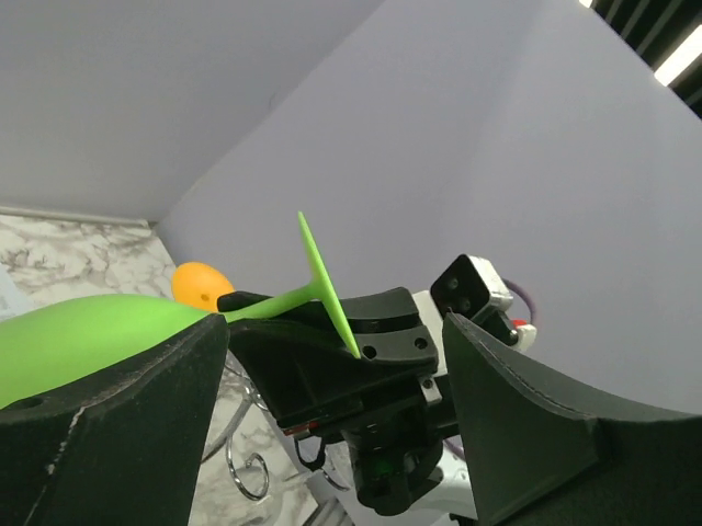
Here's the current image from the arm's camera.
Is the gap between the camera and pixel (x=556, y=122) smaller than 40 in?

yes

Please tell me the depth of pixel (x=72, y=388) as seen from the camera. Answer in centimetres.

It's roughly 8.4 cm from the lens.

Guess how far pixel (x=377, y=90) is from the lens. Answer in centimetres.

That's 83.9 cm.

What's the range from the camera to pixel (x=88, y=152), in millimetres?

That's 727 mm.

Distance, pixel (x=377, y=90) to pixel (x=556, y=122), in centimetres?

About 33.4 cm.

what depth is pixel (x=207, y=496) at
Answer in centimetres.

67.3 cm, roughly.

